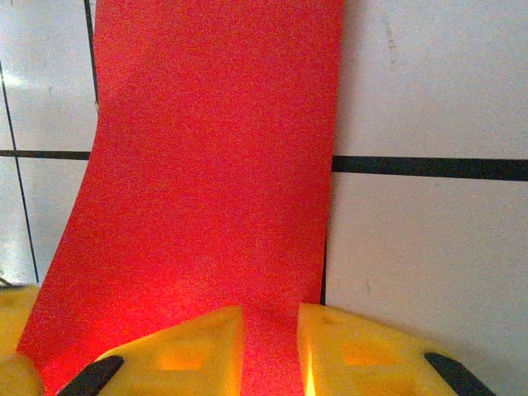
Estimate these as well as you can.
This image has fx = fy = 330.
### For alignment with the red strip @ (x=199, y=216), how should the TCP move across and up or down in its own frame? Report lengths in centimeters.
left 2.2; up 2.3

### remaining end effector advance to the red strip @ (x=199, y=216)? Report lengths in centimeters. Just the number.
2.0

